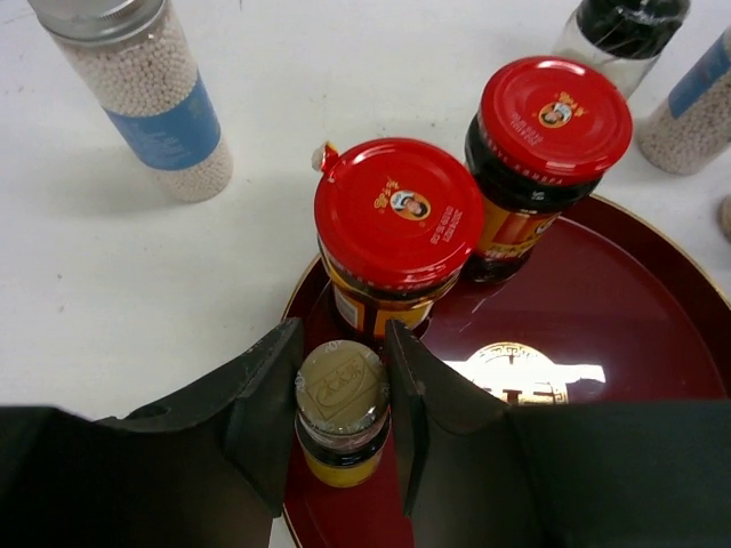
<question>depth of the surface at column 420, row 198
Answer in cm. Use a full sentence.</question>
<answer>The distance from the camera to the surface at column 420, row 198 is 17.3 centimeters.</answer>
<question>Of the surface at column 64, row 119 and the surface at column 493, row 94, which lies nearer to the camera? Use a full sentence.</question>
<answer>The surface at column 64, row 119 and the surface at column 493, row 94 differ in depth, and the closer of them is the surface at column 493, row 94.</answer>
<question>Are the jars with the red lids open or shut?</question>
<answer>Both of the red-lidded jars are shut.</answer>
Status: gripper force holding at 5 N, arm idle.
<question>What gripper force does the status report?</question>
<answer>5 N</answer>
<question>Can you tell how far the surface at column 276, row 112 is from the camera? Answer in cm. Use a full sentence.</question>
<answer>The surface at column 276, row 112 appears at a camera distance of 36.0 centimeters.</answer>
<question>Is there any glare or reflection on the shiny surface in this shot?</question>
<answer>Yes, a bright reflection on the tray</answer>
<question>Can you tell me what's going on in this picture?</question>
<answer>A black gripper is around a small capped bottle on a dark red round tray, with two red-lidded jars beside it and containers of pale beads on the white surface nearby.</answer>
<question>Which is the more faraway one, the dark red tray seen at column 640, row 331 or the slim yellow-labelled bottle seen at column 339, row 393? Use a full sentence.</question>
<answer>Between the dark red tray seen at column 640, row 331 and the slim yellow-labelled bottle seen at column 339, row 393, the greater distance from the camera belongs to the dark red tray.</answer>
